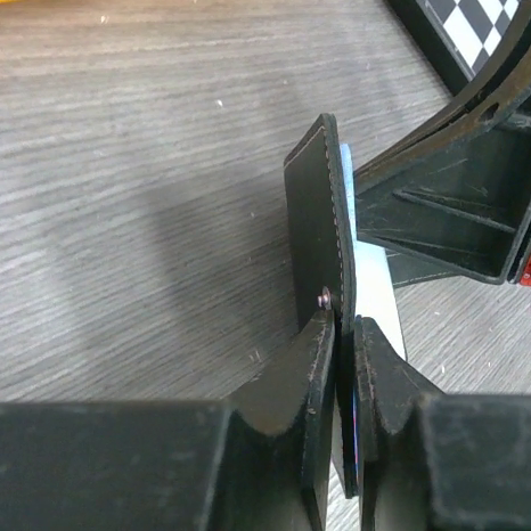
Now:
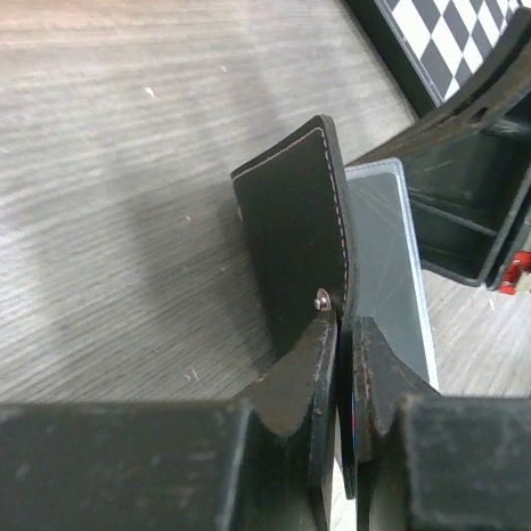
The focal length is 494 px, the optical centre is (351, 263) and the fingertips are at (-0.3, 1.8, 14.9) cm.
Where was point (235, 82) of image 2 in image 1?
[294, 93]
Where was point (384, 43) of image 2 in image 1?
[436, 54]
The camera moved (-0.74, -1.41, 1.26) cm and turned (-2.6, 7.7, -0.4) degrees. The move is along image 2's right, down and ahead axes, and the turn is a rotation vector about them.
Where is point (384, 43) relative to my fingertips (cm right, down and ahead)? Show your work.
Same point in image 1: (436, 54)
Lens distortion: small, but the shift is too small to rely on once the turn is undone
Depth ≈ 32.9 cm
Right of the camera = (x - centre x) · depth / focal length = (384 - 351) · 32.9 / 494 = 2.2 cm
Down from the camera = (y - centre y) · depth / focal length = (43 - 263) · 32.9 / 494 = -14.7 cm
Offset = (right, down, depth) - fingertips = (2.2, -14.7, 32.9) - (-0.3, 1.8, 14.9) = (2.5, -16.5, 18.0) cm
Between the fingers? no
